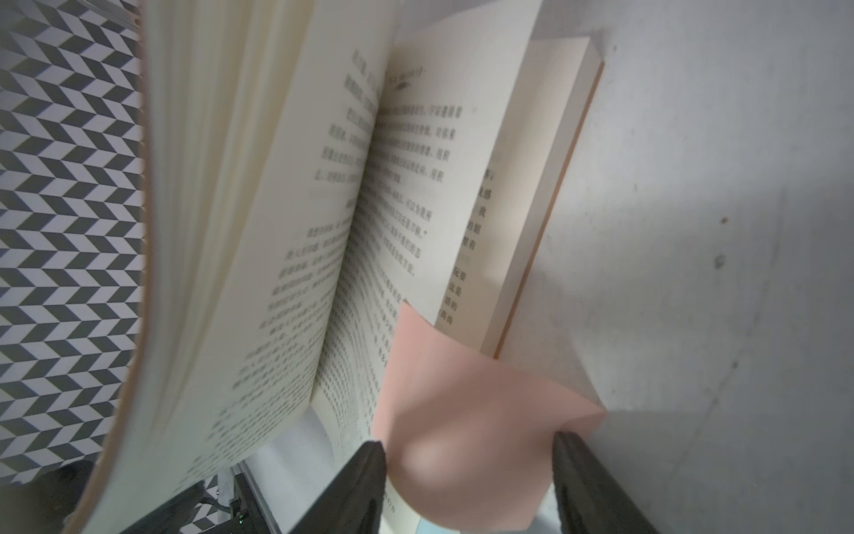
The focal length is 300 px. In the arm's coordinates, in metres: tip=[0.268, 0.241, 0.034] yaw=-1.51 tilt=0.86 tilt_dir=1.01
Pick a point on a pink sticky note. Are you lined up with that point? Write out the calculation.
Pink sticky note: pixel (472, 406)
Spot straight below the gripper: (437, 444)
Gap right in the image ≈ 0.011 m
Gap up in the image ≈ 0.013 m
Image right, in the arm's axes = (cos(yaw), sin(yaw)) = (cos(-1.51), sin(-1.51)) = (0.061, -0.998)
Image up, in the arm's axes = (-sin(yaw), cos(yaw)) = (0.998, 0.061)
Move = gap right × image right + gap up × image up = 0.011 × (0.061, -0.998) + 0.013 × (0.998, 0.061) = (0.014, -0.010) m
Goal = tip + move = (0.268, 0.241) + (0.014, -0.010) = (0.282, 0.231) m
Distance to move = √(0.014² + (-0.010)²) = 0.017 m
Lined up (within 0.02 m)? 0.017 < 0.02, so yes
